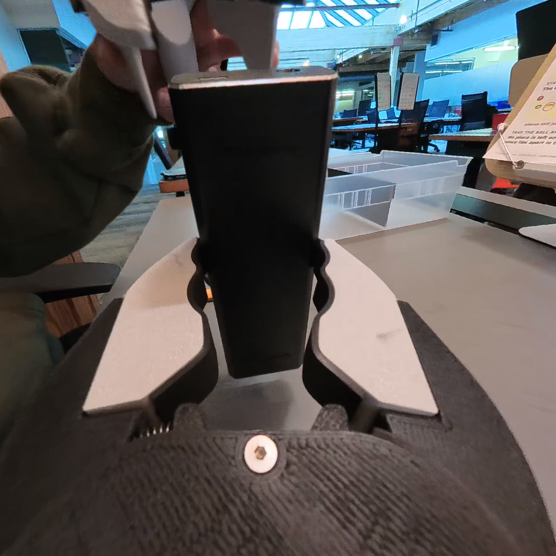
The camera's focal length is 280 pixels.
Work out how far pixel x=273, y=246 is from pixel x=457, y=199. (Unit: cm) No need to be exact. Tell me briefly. Just about 65 centimeters.
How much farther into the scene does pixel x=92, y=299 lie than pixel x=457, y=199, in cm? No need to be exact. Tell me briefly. 32 centimeters behind.
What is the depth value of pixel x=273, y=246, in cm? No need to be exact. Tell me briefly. Around 11 centimeters.
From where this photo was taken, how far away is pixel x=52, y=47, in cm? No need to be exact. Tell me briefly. Looks like 392 centimeters.
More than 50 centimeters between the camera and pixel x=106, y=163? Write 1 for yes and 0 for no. 0
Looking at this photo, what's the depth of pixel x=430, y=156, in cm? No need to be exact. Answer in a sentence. I'd say 51 centimeters.
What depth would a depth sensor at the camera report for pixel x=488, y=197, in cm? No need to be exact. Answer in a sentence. It's about 61 centimeters away.
